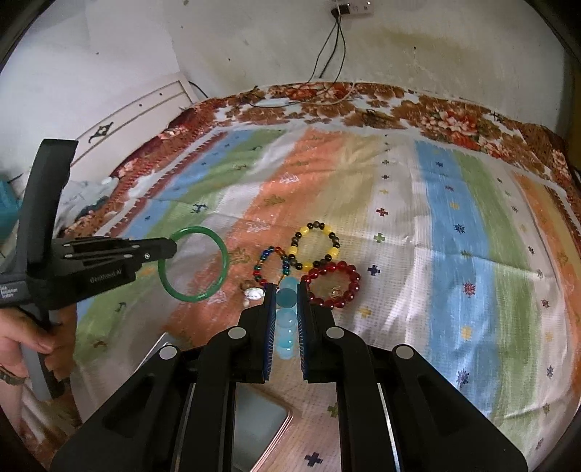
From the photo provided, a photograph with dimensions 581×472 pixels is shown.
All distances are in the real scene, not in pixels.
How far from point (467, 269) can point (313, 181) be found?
31.9 cm

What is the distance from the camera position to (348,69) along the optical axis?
735 millimetres

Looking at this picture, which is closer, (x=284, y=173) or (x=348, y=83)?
(x=284, y=173)

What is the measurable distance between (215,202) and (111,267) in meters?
0.33

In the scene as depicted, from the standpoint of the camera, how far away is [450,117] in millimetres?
564

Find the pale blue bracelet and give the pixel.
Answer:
(286, 321)

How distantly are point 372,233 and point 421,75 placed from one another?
0.84 meters

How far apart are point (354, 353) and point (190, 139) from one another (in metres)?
0.89

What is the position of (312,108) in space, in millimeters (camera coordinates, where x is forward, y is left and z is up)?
(736, -84, 484)

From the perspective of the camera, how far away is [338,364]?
0.06 m

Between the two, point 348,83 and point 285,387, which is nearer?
point 285,387

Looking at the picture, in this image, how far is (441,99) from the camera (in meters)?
0.61

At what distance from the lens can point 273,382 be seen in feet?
0.65

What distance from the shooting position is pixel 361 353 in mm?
63

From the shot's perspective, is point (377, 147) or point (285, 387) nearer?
point (285, 387)

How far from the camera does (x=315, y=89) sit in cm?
81.4

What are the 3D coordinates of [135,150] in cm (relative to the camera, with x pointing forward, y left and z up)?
(75.8, 67.8, 38.6)

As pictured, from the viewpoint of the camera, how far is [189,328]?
0.25 m
